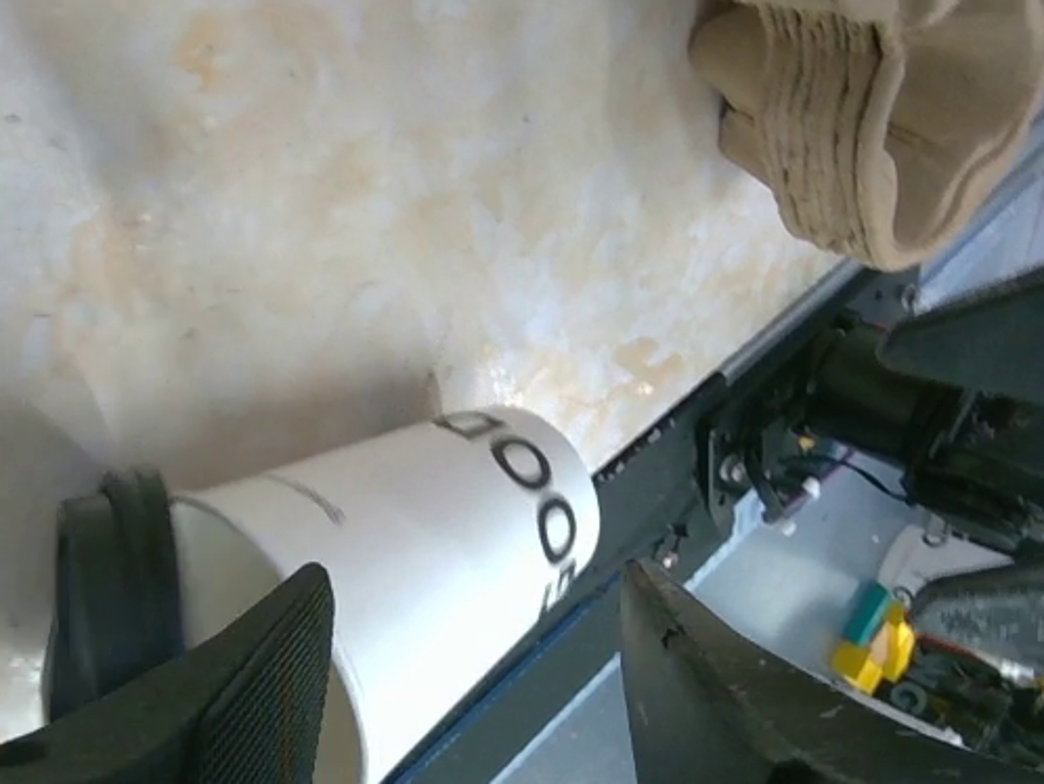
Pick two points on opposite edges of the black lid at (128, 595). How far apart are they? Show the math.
Physical size ≈ 2.3 cm
Endpoints: (55, 595), (181, 595)
Size in pixels = 181 - 55 = 126 px
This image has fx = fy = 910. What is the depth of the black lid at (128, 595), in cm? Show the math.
Distance = focal length · physical size / size in pixels = 910 · 2.3 / 126 = 16.6 cm
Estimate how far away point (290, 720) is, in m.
0.110
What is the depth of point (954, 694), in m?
0.855
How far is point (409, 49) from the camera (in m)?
0.226
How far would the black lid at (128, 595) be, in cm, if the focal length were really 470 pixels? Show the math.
Distance = focal length · physical size / size in pixels = 470 · 2.3 / 126 = 8.6 cm
